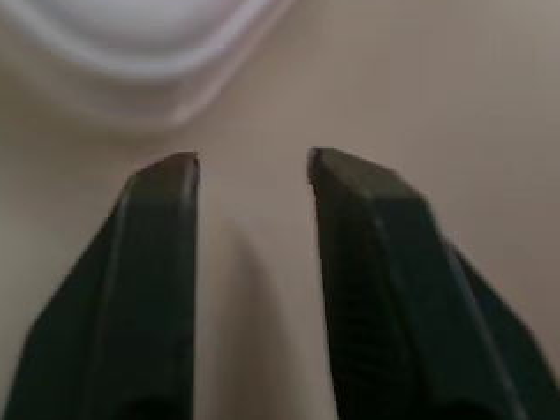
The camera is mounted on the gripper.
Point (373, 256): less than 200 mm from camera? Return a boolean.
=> True
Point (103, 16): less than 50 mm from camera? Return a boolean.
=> False
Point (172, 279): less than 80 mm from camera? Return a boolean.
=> True
